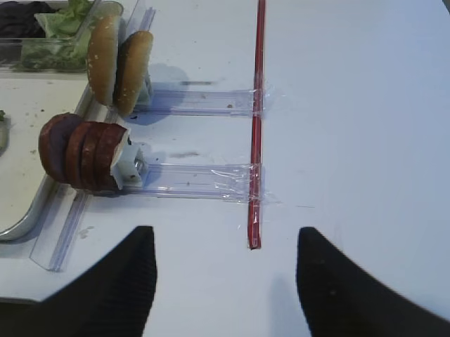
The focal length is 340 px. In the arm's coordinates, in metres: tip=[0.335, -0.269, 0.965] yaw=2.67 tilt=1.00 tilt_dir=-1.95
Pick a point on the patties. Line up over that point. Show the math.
Patties: at (81, 154)
Going straight down, the gripper lands at: (253, 334)
Error right in the image ~ -0.138 m
Error up in the image ~ 0.130 m
Image right, in the arm's axes = (cos(yaw), sin(yaw)) = (cos(2.67), sin(2.67)) = (-0.891, 0.454)
Image up, in the arm's axes = (-sin(yaw), cos(yaw)) = (-0.454, -0.891)
Move = error right * image right + error up * image up = -0.138 * (-0.891, 0.454) + 0.130 * (-0.454, -0.891) = (0.064, -0.178) m
Target = tip + move = (0.335, -0.269) + (0.064, -0.178) = (0.399, -0.447) m
Distance to move = sqrt(0.064**2 + (-0.178)**2) = 0.189 m
Lined up before the move (within 0.02 m)? 0.189 >= 0.02, so no
